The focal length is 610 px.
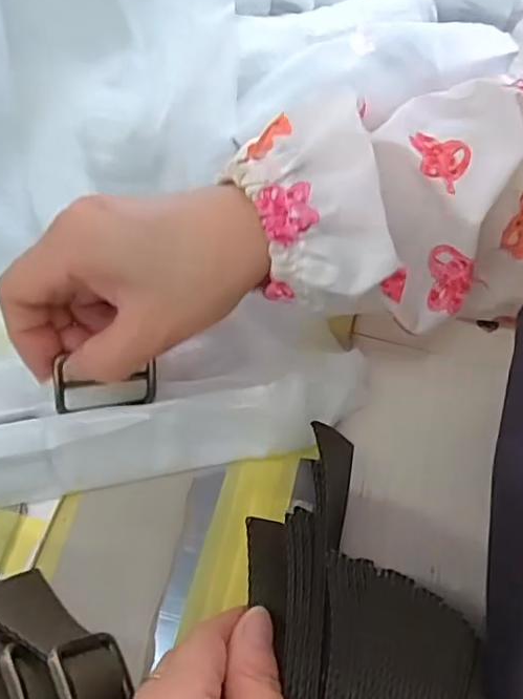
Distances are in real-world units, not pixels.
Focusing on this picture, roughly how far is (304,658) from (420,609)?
1.94 inches

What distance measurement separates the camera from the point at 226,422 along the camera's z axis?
264mm

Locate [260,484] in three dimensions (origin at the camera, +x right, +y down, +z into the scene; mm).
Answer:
(0, 61, 274)

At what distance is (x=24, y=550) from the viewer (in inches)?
10.01

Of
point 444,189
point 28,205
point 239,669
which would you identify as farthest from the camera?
point 28,205

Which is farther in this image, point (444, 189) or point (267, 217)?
point (444, 189)

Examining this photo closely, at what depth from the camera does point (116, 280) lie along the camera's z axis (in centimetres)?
22.5

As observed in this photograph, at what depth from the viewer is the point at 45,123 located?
0.31m

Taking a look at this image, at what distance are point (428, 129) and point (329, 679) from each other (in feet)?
0.73

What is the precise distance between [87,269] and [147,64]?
0.530 ft

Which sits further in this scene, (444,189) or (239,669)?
(444,189)

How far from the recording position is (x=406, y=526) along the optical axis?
10.85 inches

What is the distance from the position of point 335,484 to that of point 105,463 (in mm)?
99

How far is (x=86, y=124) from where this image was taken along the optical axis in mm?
314

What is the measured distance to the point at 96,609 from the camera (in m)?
0.25

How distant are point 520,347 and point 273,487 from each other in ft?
0.41

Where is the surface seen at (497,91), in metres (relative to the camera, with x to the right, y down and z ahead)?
(0.103, -0.112, 0.268)

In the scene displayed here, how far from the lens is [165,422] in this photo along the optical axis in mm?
261

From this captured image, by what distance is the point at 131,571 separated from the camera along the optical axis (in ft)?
0.84

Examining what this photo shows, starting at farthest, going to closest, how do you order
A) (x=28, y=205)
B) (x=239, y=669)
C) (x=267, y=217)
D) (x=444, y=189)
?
(x=28, y=205)
(x=444, y=189)
(x=267, y=217)
(x=239, y=669)

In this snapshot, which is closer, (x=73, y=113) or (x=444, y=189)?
(x=444, y=189)

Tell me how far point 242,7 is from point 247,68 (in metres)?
0.07

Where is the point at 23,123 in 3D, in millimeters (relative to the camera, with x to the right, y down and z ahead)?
(-117, -111, 310)
